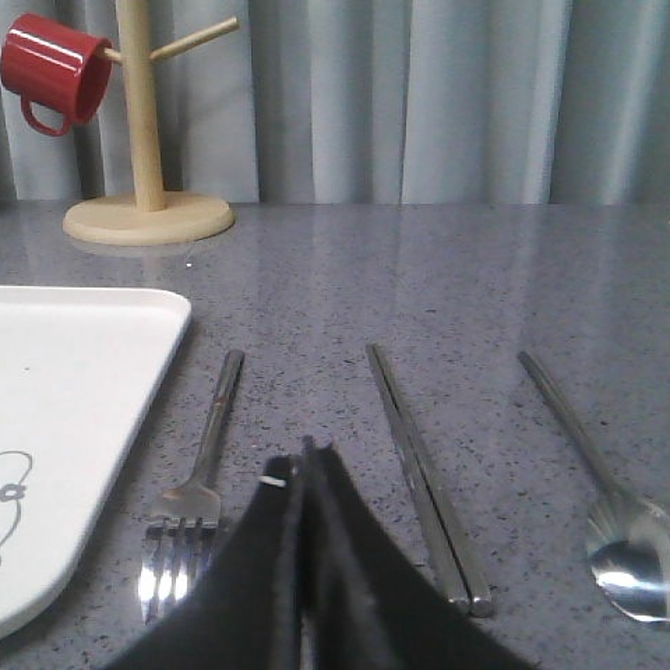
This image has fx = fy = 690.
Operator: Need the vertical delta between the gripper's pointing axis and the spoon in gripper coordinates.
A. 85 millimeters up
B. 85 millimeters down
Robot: B.
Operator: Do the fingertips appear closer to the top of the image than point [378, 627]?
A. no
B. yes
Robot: B.
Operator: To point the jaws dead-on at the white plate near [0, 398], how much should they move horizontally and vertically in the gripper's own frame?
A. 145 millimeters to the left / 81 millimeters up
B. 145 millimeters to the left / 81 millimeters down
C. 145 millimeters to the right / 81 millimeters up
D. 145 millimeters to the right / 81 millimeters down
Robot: B.
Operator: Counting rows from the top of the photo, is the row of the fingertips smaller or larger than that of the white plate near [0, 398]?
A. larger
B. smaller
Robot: A.
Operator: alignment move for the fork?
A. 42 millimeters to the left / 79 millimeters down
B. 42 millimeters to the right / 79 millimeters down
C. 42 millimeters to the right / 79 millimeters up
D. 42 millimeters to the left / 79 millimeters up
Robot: A.
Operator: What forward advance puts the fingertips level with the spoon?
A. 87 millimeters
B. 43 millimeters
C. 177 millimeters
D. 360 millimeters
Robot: A.
